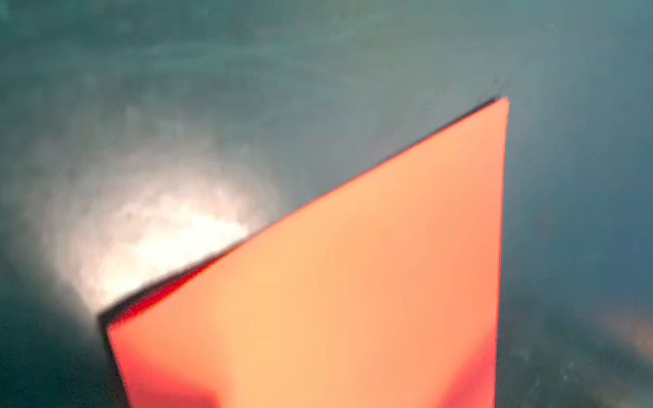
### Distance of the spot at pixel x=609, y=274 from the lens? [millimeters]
Around 206 millimeters.

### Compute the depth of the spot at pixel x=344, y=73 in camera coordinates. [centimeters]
9.3 centimeters.

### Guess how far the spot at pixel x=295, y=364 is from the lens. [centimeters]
It's roughly 10.6 centimeters from the lens.

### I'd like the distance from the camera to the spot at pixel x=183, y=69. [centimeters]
The camera is 7.2 centimeters from the spot at pixel x=183, y=69.

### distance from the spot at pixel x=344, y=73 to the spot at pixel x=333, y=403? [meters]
Somewhere around 0.065 meters.

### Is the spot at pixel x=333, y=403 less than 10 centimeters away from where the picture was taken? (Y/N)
N.

